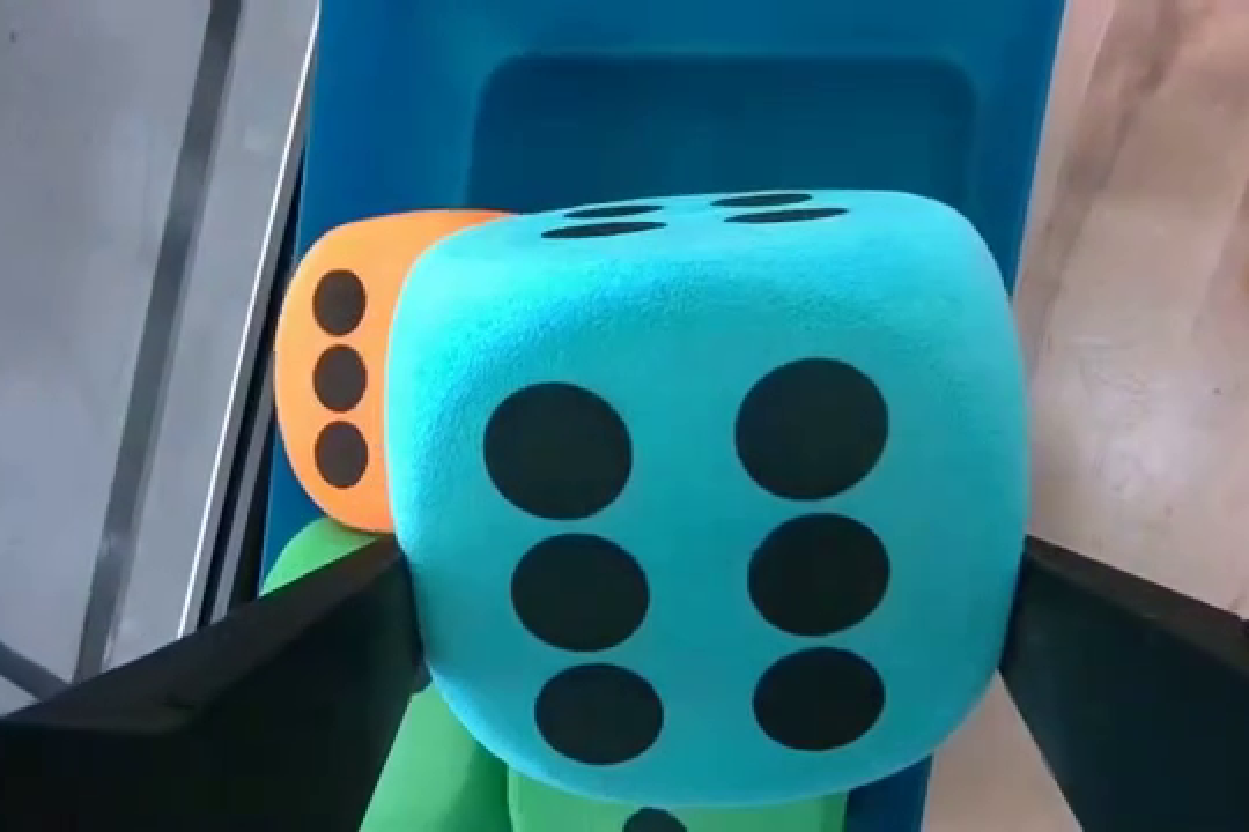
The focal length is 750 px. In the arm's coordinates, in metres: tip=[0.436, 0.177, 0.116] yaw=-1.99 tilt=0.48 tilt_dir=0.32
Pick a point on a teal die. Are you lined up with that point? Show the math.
Teal die: at (431, 625)
Going straight down, the gripper lands at: (709, 553)
Gap right in the picture ≈ -0.030 m
Gap up in the picture ≈ -0.007 m
Picture right, in the arm's axes = (cos(yaw), sin(yaw)) = (cos(-1.99), sin(-1.99)) = (-0.407, -0.913)
Picture up, in the arm's axes = (-sin(yaw), cos(yaw)) = (0.913, -0.407)
Move = gap right · picture right + gap up · picture up = -0.030 · (-0.407, -0.913) + (-0.007) · (0.913, -0.407) = (0.006, 0.030) m
Target = tip + move = (0.436, 0.177) + (0.006, 0.030) = (0.442, 0.207) m
Distance to move = √(0.006² + 0.030²) = 0.031 m
Lined up (within 0.02 m)? 0.031 ≥ 0.02, so no
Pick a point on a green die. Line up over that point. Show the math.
Green die: at (440, 740)
Going straight down, the gripper lands at: (709, 553)
Gap right in the picture ≈ -0.079 m
Gap up in the picture ≈ -0.057 m
Picture right, in the arm's axes = (cos(yaw), sin(yaw)) = (cos(-1.99), sin(-1.99)) = (-0.407, -0.913)
Picture up, in the arm's axes = (-sin(yaw), cos(yaw)) = (0.913, -0.407)
Move = gap right · picture right + gap up · picture up = -0.079 · (-0.407, -0.913) + (-0.057) · (0.913, -0.407) = (-0.020, 0.095) m
Target = tip + move = (0.436, 0.177) + (-0.020, 0.095) = (0.416, 0.272) m
Distance to move = √((-0.020)² + 0.095²) = 0.097 m
Lined up to begin with (within 0.02 m)? 0.097 ≥ 0.02, so no
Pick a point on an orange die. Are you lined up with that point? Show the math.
Orange die: at (345, 347)
Going straight down, the gripper lands at: (709, 553)
Gap right in the picture ≈ -0.103 m
Gap up in the picture ≈ 0.039 m
Picture right, in the arm's axes = (cos(yaw), sin(yaw)) = (cos(-1.99), sin(-1.99)) = (-0.407, -0.913)
Picture up, in the arm's axes = (-sin(yaw), cos(yaw)) = (0.913, -0.407)
Move = gap right · picture right + gap up · picture up = -0.103 · (-0.407, -0.913) + 0.039 · (0.913, -0.407) = (0.078, 0.078) m
Target = tip + move = (0.436, 0.177) + (0.078, 0.078) = (0.514, 0.255) m
Distance to move = √(0.078² + 0.078²) = 0.110 m
Lined up (within 0.02 m)? 0.110 ≥ 0.02, so no
